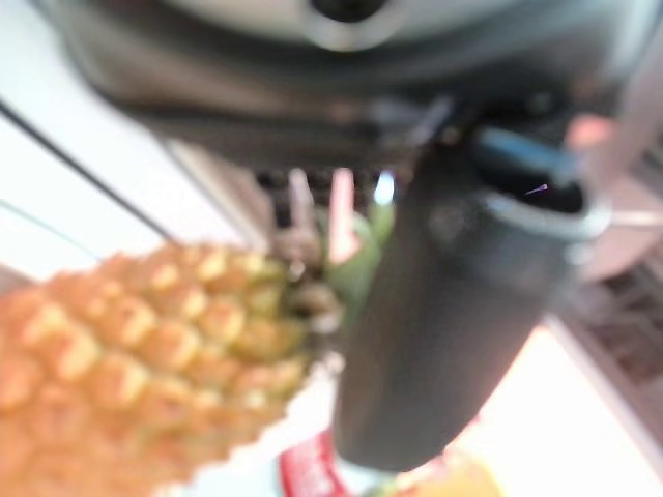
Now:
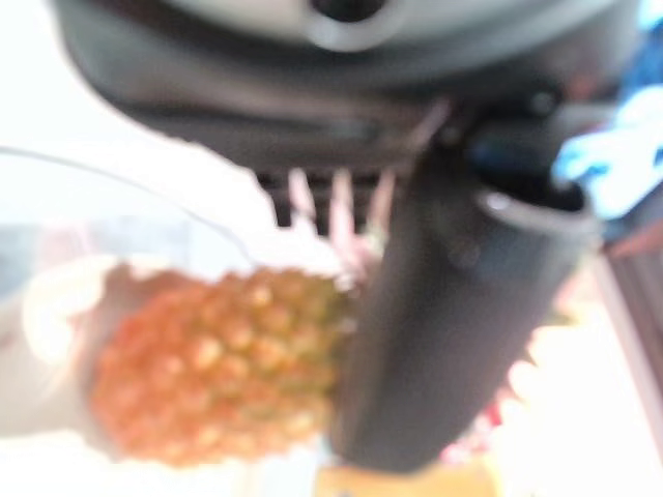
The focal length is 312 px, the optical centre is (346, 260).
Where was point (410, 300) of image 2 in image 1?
on the gripper
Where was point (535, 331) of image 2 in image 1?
on the gripper
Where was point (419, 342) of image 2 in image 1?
on the gripper
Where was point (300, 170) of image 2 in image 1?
on the gripper
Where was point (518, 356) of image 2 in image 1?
on the gripper
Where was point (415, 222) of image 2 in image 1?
on the gripper
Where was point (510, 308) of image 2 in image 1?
on the gripper
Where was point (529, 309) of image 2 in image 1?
on the gripper
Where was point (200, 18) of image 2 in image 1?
on the gripper
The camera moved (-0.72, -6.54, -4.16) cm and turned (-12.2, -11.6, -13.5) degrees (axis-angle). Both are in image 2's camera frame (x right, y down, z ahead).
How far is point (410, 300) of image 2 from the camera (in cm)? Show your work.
Match in image 1: it moves with the camera, so can't triangulate
Depth by eye ~ 7.2 cm
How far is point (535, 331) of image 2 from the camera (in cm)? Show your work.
Match in image 1: it moves with the camera, so can't triangulate
Depth by eye ~ 7.7 cm
